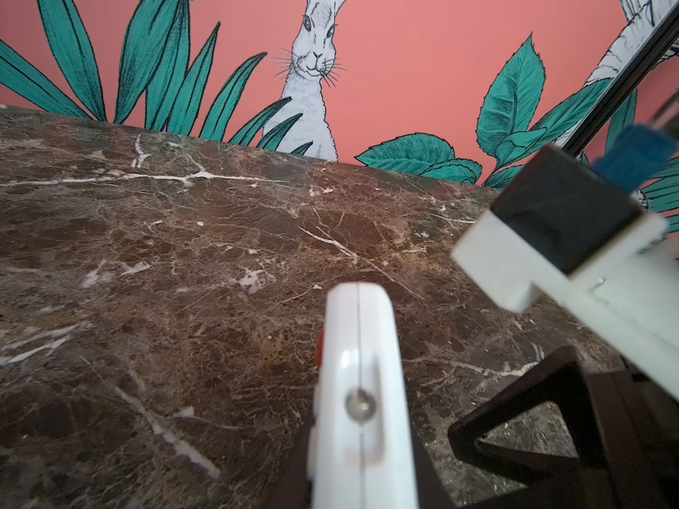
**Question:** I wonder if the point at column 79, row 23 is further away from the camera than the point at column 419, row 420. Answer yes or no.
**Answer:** yes

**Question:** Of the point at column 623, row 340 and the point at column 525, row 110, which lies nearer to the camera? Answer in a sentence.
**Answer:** The closer one is the point at column 623, row 340.

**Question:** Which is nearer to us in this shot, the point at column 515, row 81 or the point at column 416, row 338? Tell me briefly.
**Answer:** Should be the point at column 416, row 338.

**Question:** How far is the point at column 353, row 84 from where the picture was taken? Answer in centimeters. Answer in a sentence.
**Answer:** That's 45.8 cm.

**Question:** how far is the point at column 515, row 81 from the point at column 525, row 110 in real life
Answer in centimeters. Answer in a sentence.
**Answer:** It comes to 7.9 cm.

